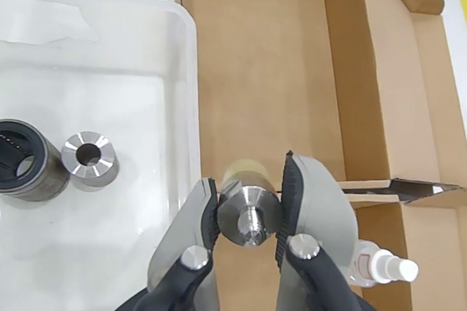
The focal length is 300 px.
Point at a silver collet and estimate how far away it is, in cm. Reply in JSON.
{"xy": [88, 160], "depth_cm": 24.5}
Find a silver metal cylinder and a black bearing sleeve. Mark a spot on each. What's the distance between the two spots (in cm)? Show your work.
Silver metal cylinder: at (246, 219), depth ≈ 10.9 cm
Black bearing sleeve: at (13, 164), depth ≈ 24.7 cm
Gap in the image plane ≈ 20.9 cm
Depth gap = 24.7 − 10.9 = 13.8 cm
Total distance = √(gap in the image plane² + depth gap²) = √(20.9² + 13.8²) = 25.0 cm
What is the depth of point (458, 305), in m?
0.404
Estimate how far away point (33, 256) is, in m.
0.251
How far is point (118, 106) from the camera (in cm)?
29.4
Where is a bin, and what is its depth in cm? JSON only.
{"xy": [36, 20], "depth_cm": 21.8}
